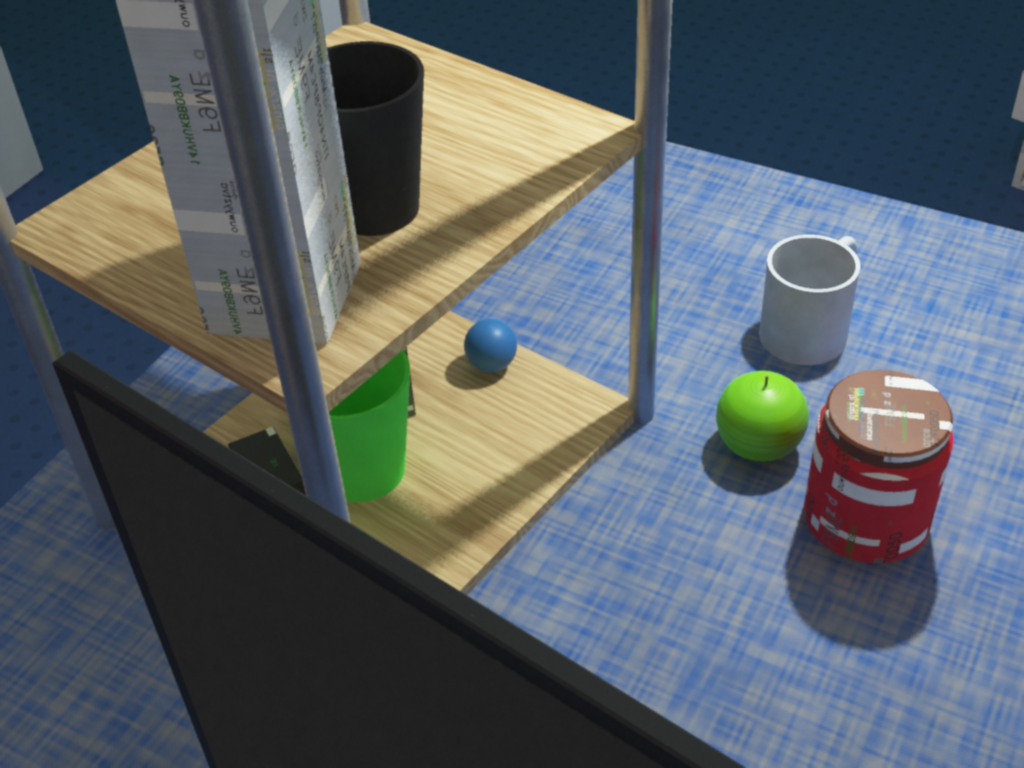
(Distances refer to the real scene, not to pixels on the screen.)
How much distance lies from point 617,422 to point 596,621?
7.04 inches

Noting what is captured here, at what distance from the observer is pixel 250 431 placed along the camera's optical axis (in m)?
1.03

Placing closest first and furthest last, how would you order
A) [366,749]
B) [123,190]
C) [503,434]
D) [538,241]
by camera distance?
[366,749] → [123,190] → [503,434] → [538,241]

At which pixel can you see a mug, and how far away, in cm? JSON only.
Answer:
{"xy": [805, 312], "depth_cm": 103.2}

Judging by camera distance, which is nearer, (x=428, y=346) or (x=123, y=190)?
(x=123, y=190)

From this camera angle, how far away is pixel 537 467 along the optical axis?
0.98 meters

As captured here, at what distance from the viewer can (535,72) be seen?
3.02 meters

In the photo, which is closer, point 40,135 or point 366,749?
point 366,749

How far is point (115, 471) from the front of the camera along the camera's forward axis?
47.4 centimetres

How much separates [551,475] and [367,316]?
0.955 ft

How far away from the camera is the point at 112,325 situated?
2.44 m

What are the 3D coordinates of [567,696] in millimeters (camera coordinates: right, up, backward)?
(15, -83, -352)

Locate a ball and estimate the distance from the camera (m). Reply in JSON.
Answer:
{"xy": [490, 345], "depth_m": 1.032}

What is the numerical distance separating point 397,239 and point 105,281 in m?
0.17

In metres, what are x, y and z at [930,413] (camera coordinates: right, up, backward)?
(0.276, -0.019, -0.870)

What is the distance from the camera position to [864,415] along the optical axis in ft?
2.86

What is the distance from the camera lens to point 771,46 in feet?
10.05

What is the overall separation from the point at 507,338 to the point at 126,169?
0.33 m

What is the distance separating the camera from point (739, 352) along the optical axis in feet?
3.56
